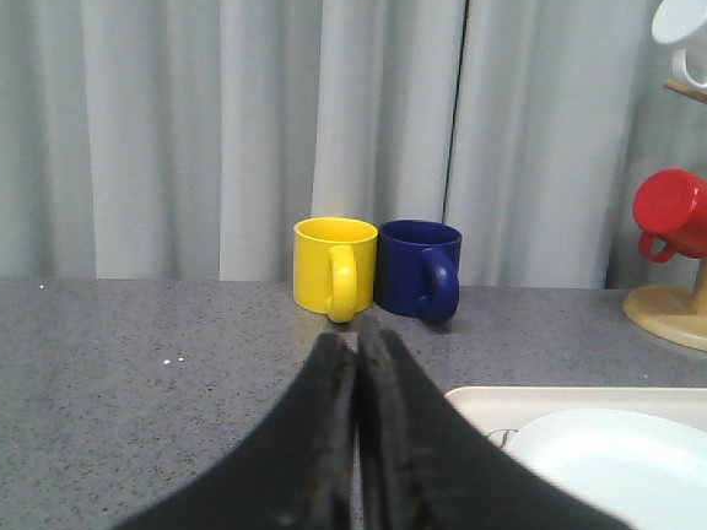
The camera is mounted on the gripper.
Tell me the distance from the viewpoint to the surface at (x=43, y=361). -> The depth is 20.4 inches.
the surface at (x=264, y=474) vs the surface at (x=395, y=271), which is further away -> I think the surface at (x=395, y=271).
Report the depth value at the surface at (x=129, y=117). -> Its depth is about 25.3 inches.
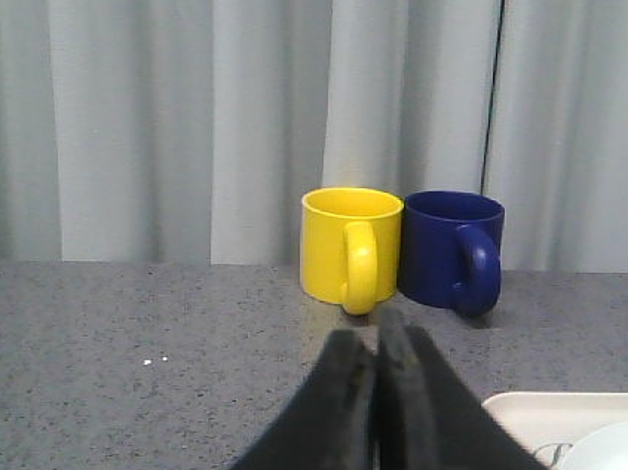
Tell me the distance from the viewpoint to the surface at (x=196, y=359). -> The depth is 21.3 inches.
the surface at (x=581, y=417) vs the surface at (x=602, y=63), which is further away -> I think the surface at (x=602, y=63).
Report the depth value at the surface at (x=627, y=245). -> Its depth is about 27.4 inches.
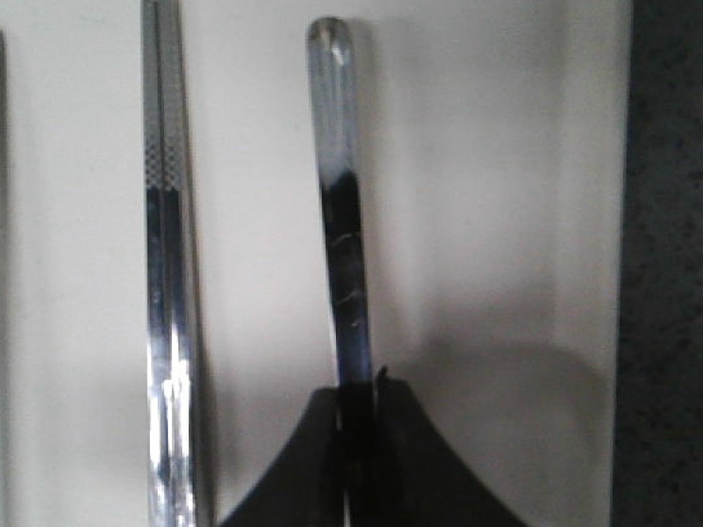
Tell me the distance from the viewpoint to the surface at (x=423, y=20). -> The depth is 5.1 inches.
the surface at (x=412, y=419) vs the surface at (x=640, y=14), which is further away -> I think the surface at (x=640, y=14).
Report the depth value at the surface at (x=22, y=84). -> Its depth is about 5.6 inches.
